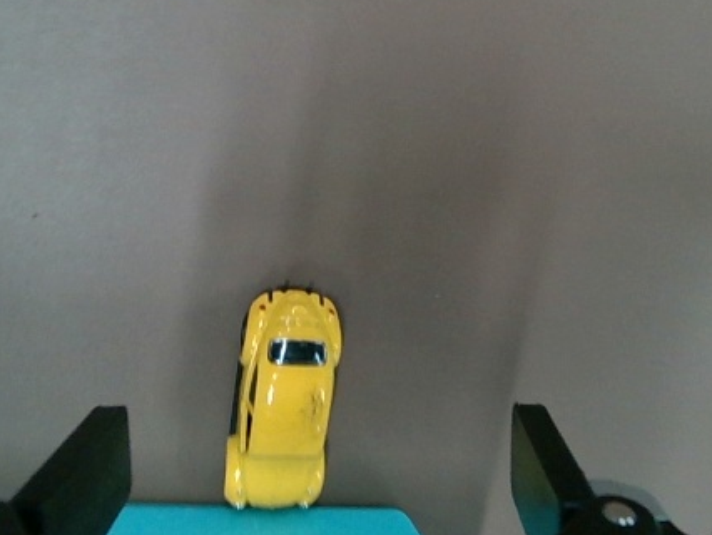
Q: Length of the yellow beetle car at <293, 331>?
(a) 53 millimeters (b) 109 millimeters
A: b
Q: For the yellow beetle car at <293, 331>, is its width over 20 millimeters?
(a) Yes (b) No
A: a
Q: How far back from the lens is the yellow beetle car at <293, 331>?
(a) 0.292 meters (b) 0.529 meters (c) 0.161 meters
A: a
